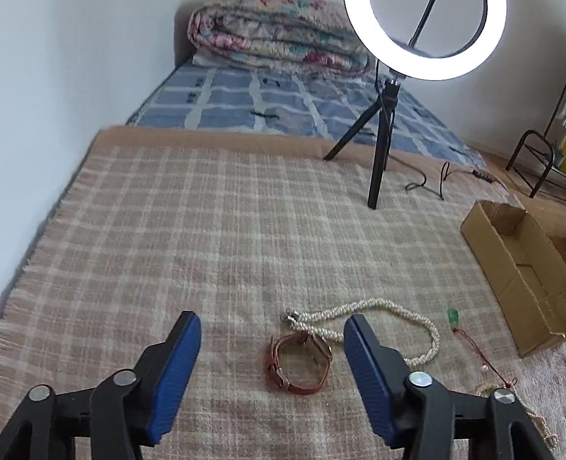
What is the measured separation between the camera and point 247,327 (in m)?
0.285

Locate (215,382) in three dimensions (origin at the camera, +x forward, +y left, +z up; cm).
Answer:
(23.8, 5.8, -13.3)

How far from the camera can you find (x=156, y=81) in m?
0.810

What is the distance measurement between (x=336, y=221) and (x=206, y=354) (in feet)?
0.844

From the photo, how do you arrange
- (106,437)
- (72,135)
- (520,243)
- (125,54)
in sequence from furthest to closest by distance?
(125,54), (520,243), (72,135), (106,437)

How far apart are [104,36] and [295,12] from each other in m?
0.728

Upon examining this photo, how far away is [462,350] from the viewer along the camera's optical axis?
0.975ft

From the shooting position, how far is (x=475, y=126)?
5.782ft

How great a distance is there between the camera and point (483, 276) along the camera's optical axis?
1.289 feet

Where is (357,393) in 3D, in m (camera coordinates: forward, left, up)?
(0.250, -0.071, -0.152)

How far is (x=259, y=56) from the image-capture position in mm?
1006

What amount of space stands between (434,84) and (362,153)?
1.460 metres

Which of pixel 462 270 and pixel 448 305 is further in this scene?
pixel 462 270

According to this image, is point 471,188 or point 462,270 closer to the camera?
point 462,270

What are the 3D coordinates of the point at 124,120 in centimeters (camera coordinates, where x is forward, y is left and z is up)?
(60.9, 36.4, 25.9)

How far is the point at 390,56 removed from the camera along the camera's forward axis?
1.195 ft

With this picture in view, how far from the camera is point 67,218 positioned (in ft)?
1.102

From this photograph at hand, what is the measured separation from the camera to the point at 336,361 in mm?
274

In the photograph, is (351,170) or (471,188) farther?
(471,188)

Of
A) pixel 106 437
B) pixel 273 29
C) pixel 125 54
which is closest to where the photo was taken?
pixel 106 437

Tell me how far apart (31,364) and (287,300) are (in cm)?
27.9

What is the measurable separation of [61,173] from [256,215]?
0.313 meters

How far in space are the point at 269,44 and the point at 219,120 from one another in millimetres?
560
